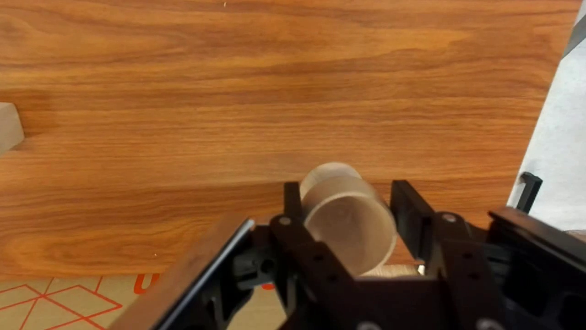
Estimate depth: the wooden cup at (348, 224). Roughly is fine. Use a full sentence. In this image, the depth of the wooden cup at (348, 224) is roughly 7in.
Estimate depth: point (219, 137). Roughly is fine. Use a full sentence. In this image, the depth of point (219, 137) is roughly 10in.
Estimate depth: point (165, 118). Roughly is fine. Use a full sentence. In this image, the depth of point (165, 118) is roughly 10in.
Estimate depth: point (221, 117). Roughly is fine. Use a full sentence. In this image, the depth of point (221, 117) is roughly 10in.
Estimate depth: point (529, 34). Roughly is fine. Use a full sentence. In this image, the depth of point (529, 34) is roughly 9in.
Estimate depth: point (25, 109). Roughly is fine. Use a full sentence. In this image, the depth of point (25, 109) is roughly 10in.
